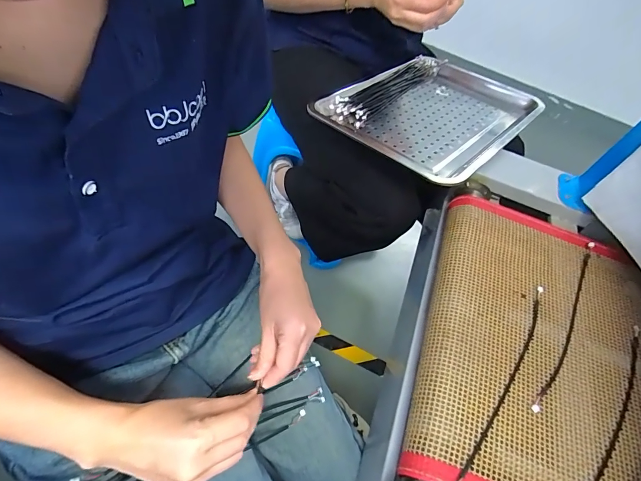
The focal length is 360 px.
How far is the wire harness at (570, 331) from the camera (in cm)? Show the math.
Opposite edges: (595, 244), (537, 412)
Physical size ≈ 23.0 cm
Apparent size = √((595 - 537)² + (412 - 244)²) = 178 px
Depth = focal length × physical size / apparent size = 360 × 23.0 / 178 = 46.5 cm
